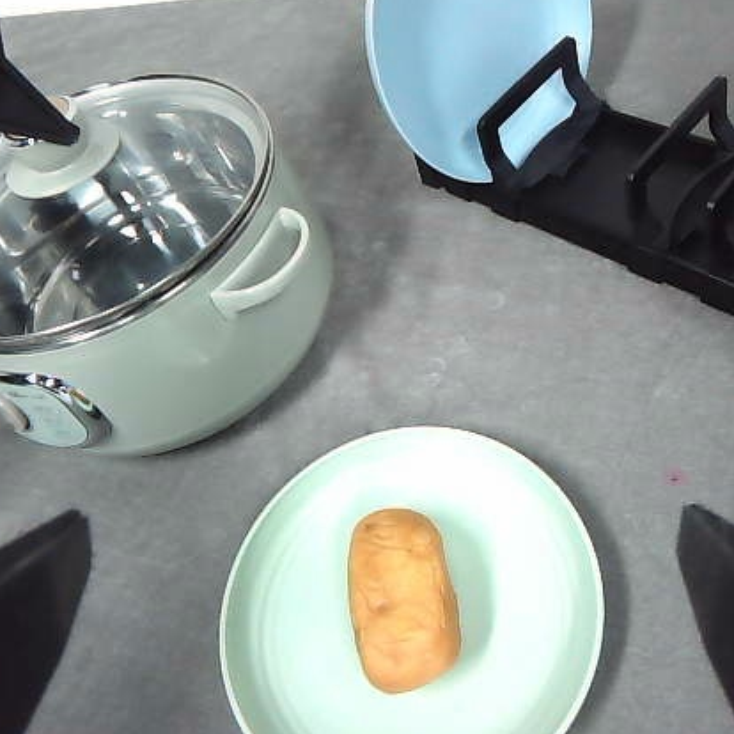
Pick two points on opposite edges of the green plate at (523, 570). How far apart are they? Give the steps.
Physical span ≈ 19.8 cm
Edge pixels: (224, 598), (601, 598)
Span in pixels = 601 - 224 = 377 px
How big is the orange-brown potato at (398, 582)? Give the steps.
Physical span ≈ 8.7 cm
Edge pixels: (385, 509), (418, 687)
Span in pixels = sqrt((418 - 385)^2 + (687 - 509)^2) = 181 px
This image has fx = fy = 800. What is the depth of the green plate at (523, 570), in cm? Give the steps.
Depth = focal length * physical span / span in pixels = 800 * 19.8 / 377 = 42.0 cm
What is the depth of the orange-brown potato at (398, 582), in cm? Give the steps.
Depth = focal length * physical span / span in pixels = 800 * 8.7 / 181 = 38.5 cm
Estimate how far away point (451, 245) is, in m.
0.589
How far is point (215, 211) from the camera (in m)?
0.593
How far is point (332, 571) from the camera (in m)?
0.449
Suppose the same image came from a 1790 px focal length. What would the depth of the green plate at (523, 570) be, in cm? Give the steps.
Depth = focal length * physical span / span in pixels = 1790 * 19.8 / 377 = 94.0 cm
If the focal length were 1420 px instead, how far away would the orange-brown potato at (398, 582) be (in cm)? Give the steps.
Depth = focal length * physical span / span in pixels = 1420 * 8.7 / 181 = 68.3 cm
